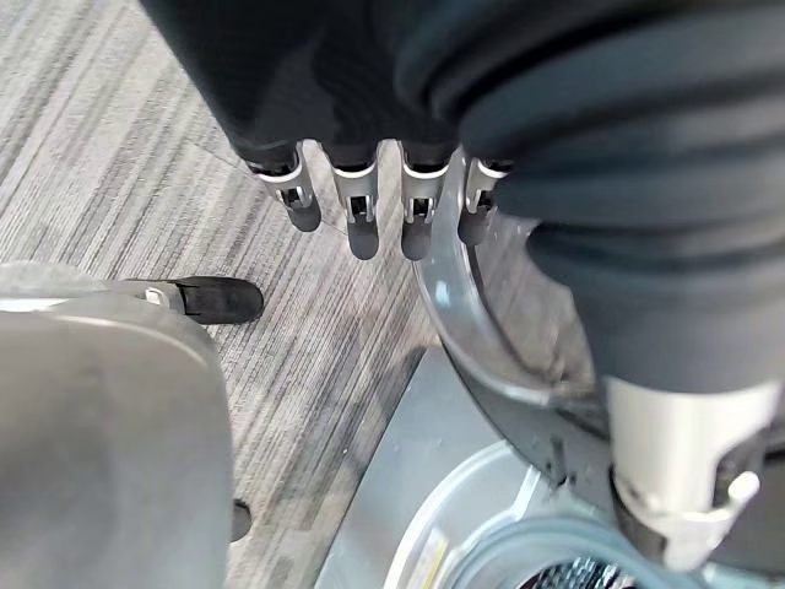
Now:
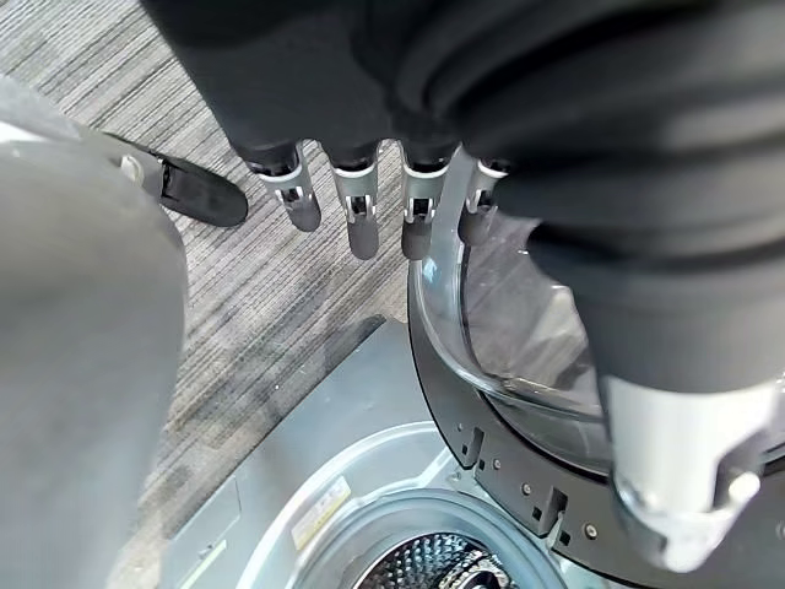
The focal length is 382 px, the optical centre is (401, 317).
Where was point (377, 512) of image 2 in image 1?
[482, 558]
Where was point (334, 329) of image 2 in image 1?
[380, 375]
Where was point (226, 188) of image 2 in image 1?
[237, 286]
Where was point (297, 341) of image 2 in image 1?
[349, 400]
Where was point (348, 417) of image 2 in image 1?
[422, 462]
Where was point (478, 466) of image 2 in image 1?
[571, 479]
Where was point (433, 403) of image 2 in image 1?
[498, 420]
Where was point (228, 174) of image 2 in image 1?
[236, 273]
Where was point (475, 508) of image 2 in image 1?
[584, 529]
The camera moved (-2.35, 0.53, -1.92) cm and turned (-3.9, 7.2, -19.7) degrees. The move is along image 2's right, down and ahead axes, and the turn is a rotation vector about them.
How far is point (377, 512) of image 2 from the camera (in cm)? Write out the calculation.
Match in image 1: (482, 558)
Lens distortion: small
Corrected for the turn = (482, 558) rotated by (3.9, -7.2, 19.7) degrees = (354, 527)
Parallax in x = 354 - 377 = -23 px
Pixels from centre = 354 - 401 = -47 px
Depth = (focal length * move right - pixels from centre * move ahead) / parallax = (382 * (-2.35) - (-47) * (-1.92)) / (-23) = (-897.7 - 90.24) / (-23) = -987.94 / (-23) = 43.0 cm
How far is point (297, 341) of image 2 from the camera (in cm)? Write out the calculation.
Match in image 1: (349, 400)
Lens distortion: small
Corrected for the turn = (349, 400) rotated by (3.9, -7.2, 19.7) degrees = (279, 345)
Parallax in x = 279 - 297 = -18 px
Pixels from centre = 279 - 401 = -122 px
Depth = (focal length * move right - pixels from centre * move ahead) / parallax = (382 * (-2.35) - (-122) * (-1.92)) / (-18) = (-897.7 - 234.24) / (-18) = -1131.94 / (-18) = 62.9 cm
